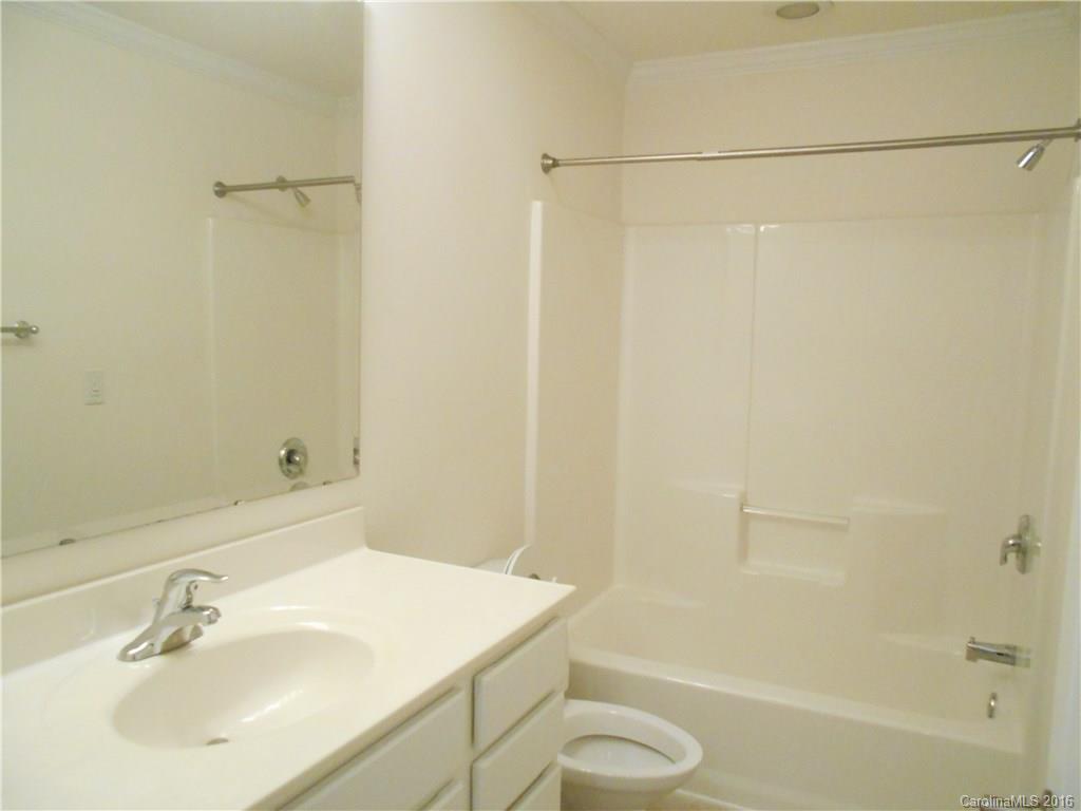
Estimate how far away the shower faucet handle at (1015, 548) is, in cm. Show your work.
Edge pixels: (1031, 517), (1015, 568)
True size ≈ 16.4 cm
Size in the image = √((1031 − 1015)² + (568 − 517)²) = 53 px
Focal length ≈ 810 px
Depth = focal length × true size ÷ size in the image = 810 × 16.4 ÷ 53 = 250.6 cm
